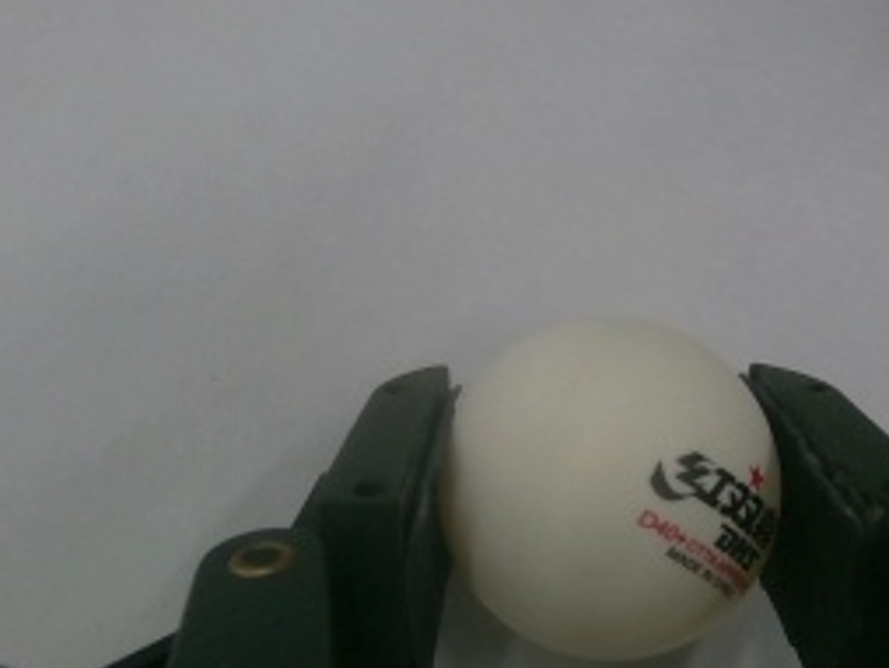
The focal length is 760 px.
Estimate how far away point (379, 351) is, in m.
0.124
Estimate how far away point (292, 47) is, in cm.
15.9
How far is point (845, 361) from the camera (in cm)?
13.2
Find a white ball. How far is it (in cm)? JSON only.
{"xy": [610, 477], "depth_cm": 6.6}
